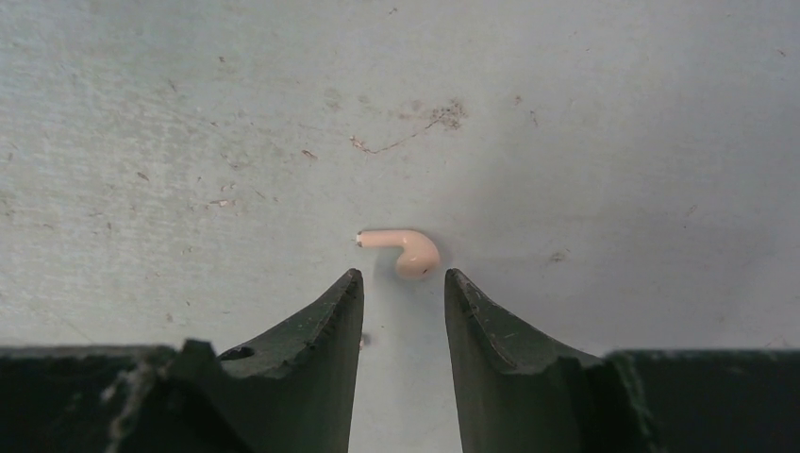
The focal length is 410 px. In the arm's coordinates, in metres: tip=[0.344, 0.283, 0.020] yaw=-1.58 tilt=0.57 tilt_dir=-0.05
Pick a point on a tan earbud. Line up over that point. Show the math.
Tan earbud: at (418, 261)
Spot straight below the gripper: (401, 265)
Gap right in the image: about 0.007 m
Gap up in the image: about 0.002 m
Image right, in the arm's axes = (cos(yaw), sin(yaw)) = (cos(-1.58), sin(-1.58)) = (-0.009, -1.000)
Image up, in the arm's axes = (-sin(yaw), cos(yaw)) = (1.000, -0.009)
Move = gap right * image right + gap up * image up = 0.007 * (-0.009, -1.000) + 0.002 * (1.000, -0.009) = (0.002, -0.007) m
Goal = tip + move = (0.344, 0.283) + (0.002, -0.007) = (0.346, 0.276) m
Distance to move = sqrt(0.002^2 + (-0.007)^2) = 0.007 m
Already lined up (within 0.02 m)? 0.007 < 0.02, so yes
